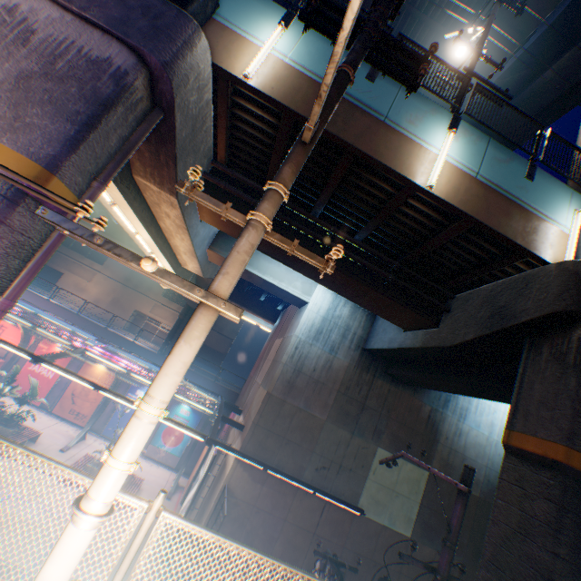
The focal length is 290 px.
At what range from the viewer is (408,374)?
43.0 feet

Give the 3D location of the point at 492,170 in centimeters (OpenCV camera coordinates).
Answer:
(532, -317, 765)

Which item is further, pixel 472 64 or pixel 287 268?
pixel 287 268

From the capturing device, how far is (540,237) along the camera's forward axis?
756 centimetres

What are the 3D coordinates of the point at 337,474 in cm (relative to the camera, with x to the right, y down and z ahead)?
(221, 870, 1374)

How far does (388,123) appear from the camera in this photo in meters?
7.31

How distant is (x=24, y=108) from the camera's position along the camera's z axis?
4.84 meters

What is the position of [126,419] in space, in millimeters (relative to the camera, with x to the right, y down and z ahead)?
(-12771, 10082, 22641)

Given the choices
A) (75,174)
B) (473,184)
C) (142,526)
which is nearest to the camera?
(142,526)

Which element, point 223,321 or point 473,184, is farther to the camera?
point 223,321

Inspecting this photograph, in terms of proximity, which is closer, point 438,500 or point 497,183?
point 497,183

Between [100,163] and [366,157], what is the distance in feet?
19.0

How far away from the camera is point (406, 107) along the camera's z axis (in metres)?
7.49

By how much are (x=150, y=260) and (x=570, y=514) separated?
27.3 ft

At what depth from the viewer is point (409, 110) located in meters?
7.50

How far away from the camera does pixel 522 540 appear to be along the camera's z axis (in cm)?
568

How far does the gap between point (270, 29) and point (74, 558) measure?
9765 mm

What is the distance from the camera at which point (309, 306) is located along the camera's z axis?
15.1 m

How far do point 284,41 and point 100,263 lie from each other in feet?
157

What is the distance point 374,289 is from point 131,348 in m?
21.6

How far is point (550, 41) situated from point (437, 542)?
2511 cm

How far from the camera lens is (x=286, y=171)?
2.98 metres

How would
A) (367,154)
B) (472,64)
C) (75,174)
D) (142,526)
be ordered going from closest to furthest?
(142,526) < (75,174) < (367,154) < (472,64)
